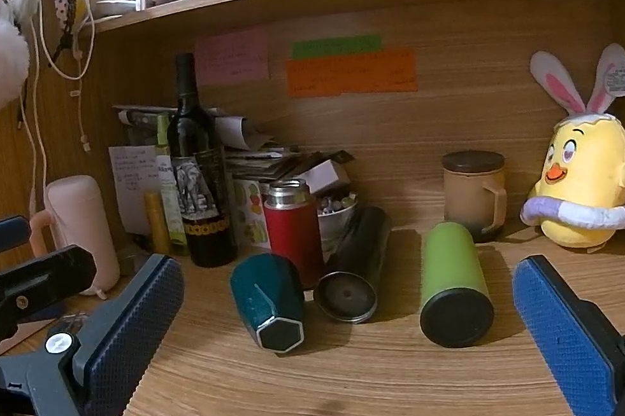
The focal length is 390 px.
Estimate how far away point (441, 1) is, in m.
0.541
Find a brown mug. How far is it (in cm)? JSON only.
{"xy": [475, 176], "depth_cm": 50.2}
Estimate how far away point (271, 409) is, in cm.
26.0
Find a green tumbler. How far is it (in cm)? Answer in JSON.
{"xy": [457, 311], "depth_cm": 31.1}
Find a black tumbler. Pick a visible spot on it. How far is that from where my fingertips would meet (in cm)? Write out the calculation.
Where the fingertips would meet: at (350, 258), depth ≈ 12.9 cm
Black tumbler: at (348, 288), depth ≈ 37.3 cm
Forward = object depth − fingertip depth = 37.3 − 12.9 = 24.4 cm
Right of the fingertips ≈ 0.0 cm
Down from the fingertips ≈ 10.0 cm
Straight-line distance = √(forward² + right² + down²) = √(24.4² + 0.0² + 10.0²) = 26.4 cm
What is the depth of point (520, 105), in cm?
55.5
